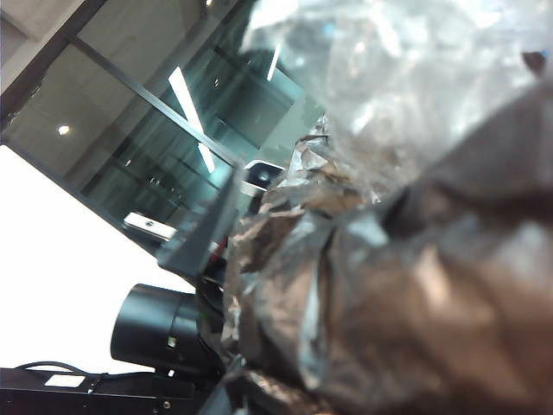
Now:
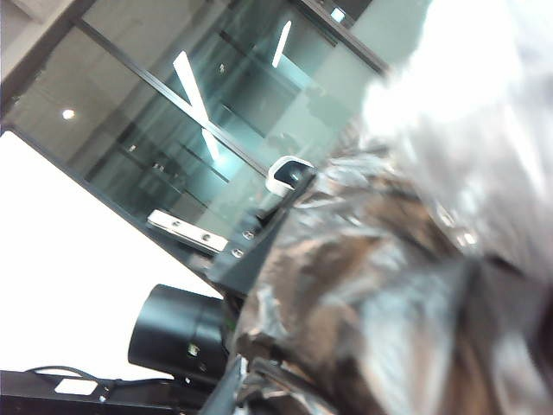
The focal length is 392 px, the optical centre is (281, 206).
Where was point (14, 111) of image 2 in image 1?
[10, 127]
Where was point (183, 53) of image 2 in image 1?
[178, 68]
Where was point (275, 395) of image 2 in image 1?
moved
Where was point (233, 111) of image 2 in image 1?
[229, 124]
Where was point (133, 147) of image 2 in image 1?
[129, 162]
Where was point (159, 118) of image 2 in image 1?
[155, 132]
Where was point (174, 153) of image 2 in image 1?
[170, 167]
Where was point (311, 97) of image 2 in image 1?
[305, 109]
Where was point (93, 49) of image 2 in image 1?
[89, 66]
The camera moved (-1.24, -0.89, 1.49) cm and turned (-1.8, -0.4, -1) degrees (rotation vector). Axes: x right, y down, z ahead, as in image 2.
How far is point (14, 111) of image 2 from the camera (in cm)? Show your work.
Match in image 1: (10, 127)
Lens distortion: small
Corrected for the turn = (10, 127) rotated by (1.8, 0.4, 1) degrees = (14, 110)
Shift in y = 110 - 111 = -1 px, too small to triangulate
Estimated depth ≈ 267.4 cm
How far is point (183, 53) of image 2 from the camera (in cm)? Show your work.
Match in image 1: (178, 68)
Lens distortion: small
Corrected for the turn = (178, 68) rotated by (1.8, 0.4, 1) degrees = (182, 52)
Shift in x = 182 - 183 = -1 px, too small to triangulate
Estimated depth ≈ 345.1 cm
